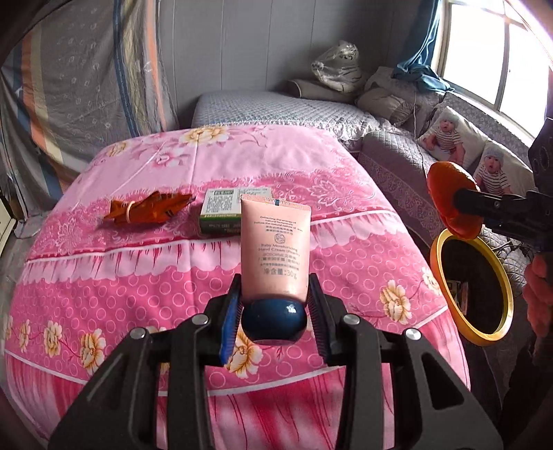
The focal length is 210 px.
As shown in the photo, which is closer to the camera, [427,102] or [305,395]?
[305,395]

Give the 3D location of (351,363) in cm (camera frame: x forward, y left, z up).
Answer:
(5.4, -2.4, -4.4)

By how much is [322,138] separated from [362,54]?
73.67 inches

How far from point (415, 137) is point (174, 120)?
1710 mm

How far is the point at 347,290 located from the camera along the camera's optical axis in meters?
0.217

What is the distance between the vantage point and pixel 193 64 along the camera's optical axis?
1.281 metres

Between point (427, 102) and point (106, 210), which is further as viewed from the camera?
point (427, 102)

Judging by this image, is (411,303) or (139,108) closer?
(411,303)

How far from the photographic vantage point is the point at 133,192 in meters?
0.315

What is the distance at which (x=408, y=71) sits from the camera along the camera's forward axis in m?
1.141

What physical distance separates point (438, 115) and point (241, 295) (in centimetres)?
165.5

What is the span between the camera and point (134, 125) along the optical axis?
1038mm

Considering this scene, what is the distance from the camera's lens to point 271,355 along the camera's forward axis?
0.167m

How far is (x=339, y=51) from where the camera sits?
49.39 inches

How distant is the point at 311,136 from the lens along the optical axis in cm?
50.1

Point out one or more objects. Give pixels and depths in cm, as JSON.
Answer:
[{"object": "light hand cream tube", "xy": [275, 251], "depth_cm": 11.0}]

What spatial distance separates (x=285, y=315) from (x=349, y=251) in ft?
0.624

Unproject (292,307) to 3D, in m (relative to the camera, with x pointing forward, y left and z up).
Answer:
(0.093, -0.008, -0.038)
